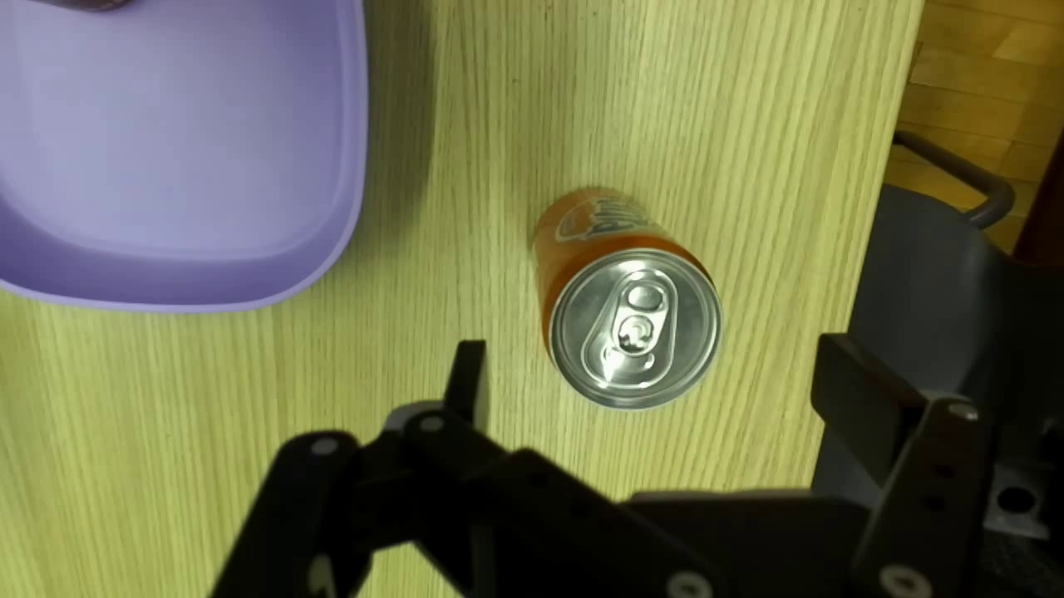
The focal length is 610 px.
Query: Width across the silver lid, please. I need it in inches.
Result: about 2.0 in
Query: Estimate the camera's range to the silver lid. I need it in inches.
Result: about 7.1 in
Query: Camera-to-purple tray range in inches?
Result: about 9.9 in
